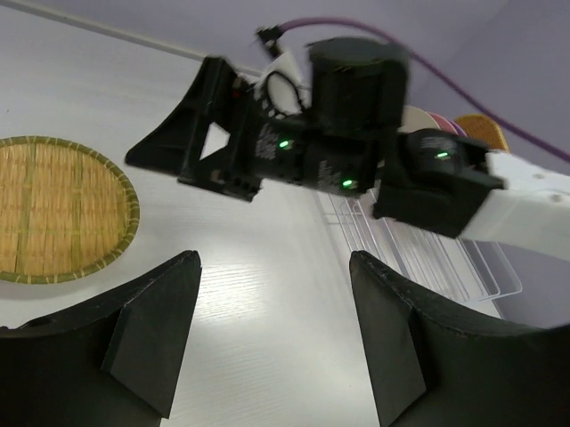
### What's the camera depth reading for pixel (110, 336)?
7cm

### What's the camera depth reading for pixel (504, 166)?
26cm

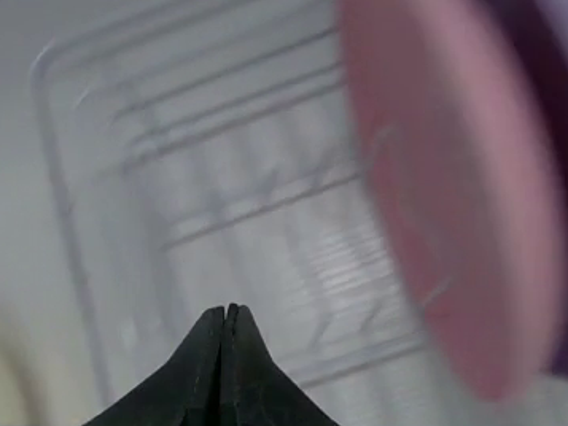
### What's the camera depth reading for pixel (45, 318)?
40cm

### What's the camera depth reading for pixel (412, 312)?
37cm

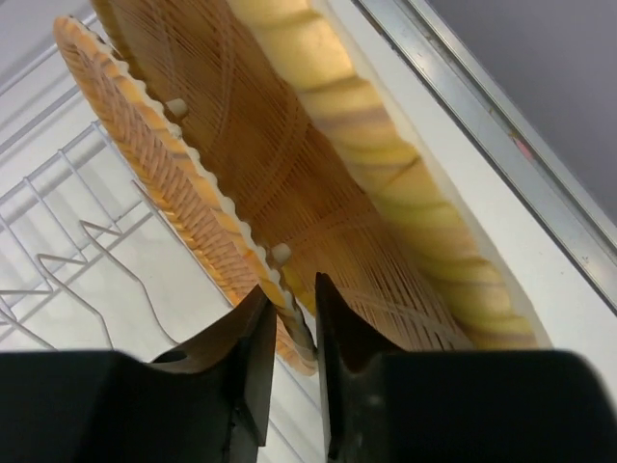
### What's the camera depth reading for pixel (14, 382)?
3cm

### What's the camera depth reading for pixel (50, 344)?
27cm

